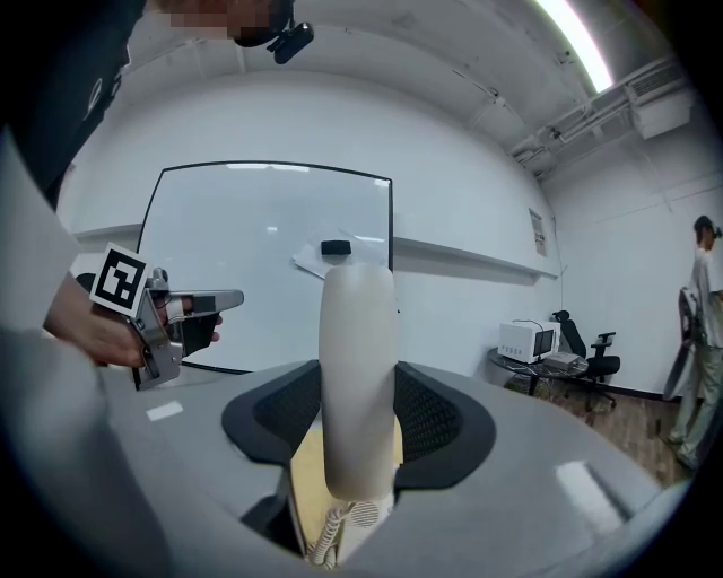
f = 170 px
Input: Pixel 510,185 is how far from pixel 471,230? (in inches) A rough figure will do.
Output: The segment joining pixel 471,230 and pixel 510,185 has a length of 46 in.
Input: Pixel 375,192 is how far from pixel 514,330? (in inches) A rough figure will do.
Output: The segment joining pixel 514,330 and pixel 375,192 has a length of 51 in.
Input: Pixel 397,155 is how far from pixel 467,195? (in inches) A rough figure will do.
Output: The segment joining pixel 467,195 and pixel 397,155 has a length of 25 in.
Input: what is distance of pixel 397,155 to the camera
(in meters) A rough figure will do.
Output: The distance between the lens and pixel 397,155 is 1.01 m.
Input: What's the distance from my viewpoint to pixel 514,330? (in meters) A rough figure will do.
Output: The range from the camera to pixel 514,330 is 0.97 m.
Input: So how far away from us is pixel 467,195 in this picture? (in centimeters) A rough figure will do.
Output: The distance between the lens and pixel 467,195 is 115 cm.
